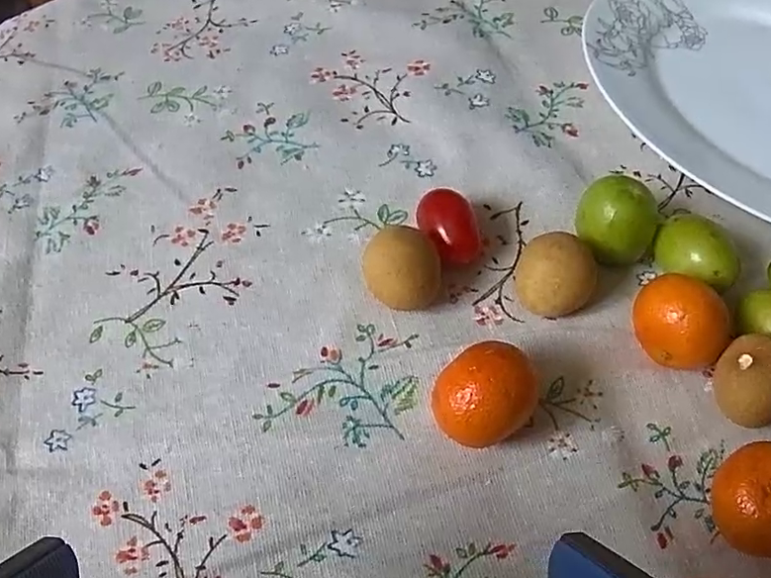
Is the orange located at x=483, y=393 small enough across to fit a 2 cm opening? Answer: No.
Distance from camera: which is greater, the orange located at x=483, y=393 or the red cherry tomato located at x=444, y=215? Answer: The red cherry tomato.
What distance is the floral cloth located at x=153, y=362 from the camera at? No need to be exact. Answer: ~25 cm.
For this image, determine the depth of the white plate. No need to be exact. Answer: ~29 cm.
